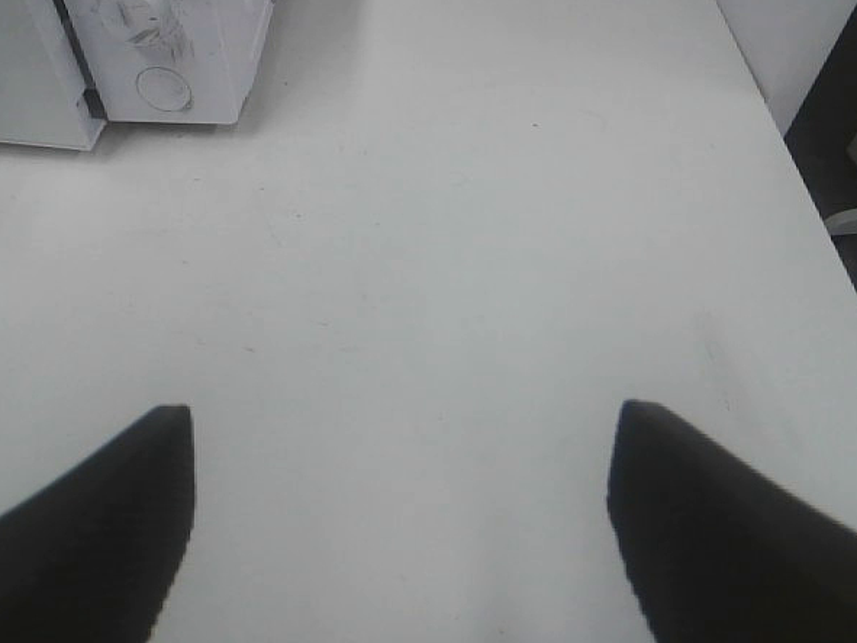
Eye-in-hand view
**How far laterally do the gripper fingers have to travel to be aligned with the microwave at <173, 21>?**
left by 14 centimetres

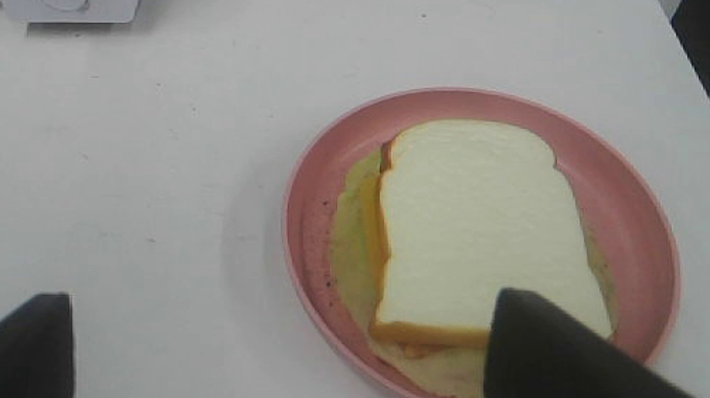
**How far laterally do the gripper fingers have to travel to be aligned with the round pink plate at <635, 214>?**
right by 21 centimetres

